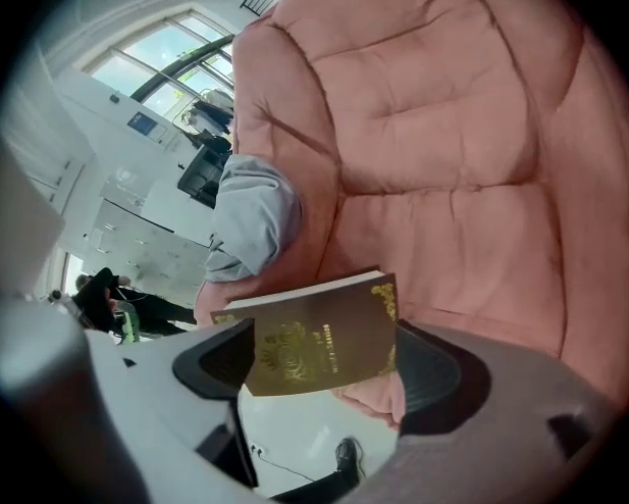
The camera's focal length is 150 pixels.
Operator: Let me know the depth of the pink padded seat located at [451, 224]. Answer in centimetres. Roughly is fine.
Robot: Approximately 19 cm.
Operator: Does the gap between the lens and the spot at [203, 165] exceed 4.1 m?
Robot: No.
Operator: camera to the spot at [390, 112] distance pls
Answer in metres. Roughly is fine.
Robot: Somewhere near 0.19 m.
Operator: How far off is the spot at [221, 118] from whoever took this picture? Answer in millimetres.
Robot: Its depth is about 1877 mm.
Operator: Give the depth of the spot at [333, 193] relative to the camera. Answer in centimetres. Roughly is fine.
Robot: Roughly 30 cm from the viewpoint.
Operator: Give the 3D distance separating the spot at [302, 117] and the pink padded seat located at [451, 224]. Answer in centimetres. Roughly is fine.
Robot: It comes to 32 cm.
